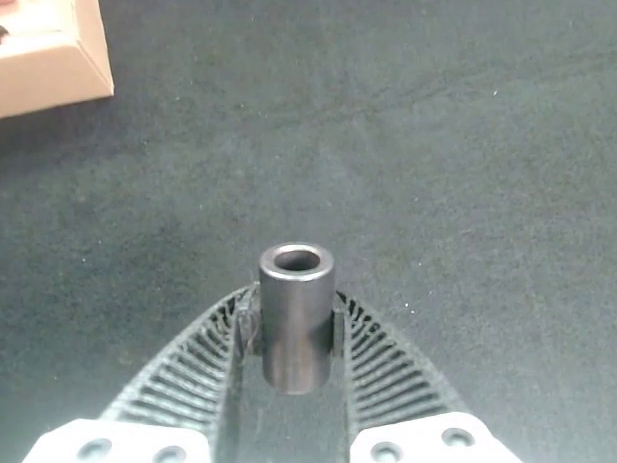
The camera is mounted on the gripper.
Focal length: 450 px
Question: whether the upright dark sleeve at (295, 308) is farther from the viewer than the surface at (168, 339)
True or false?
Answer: false

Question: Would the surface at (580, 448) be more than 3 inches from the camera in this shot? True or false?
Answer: true

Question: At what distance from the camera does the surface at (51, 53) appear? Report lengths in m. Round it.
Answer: 0.20 metres

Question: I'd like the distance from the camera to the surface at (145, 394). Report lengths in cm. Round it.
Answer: 9 centimetres

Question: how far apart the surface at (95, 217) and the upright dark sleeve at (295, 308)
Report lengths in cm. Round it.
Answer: 14 centimetres

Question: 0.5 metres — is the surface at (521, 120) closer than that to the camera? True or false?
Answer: true

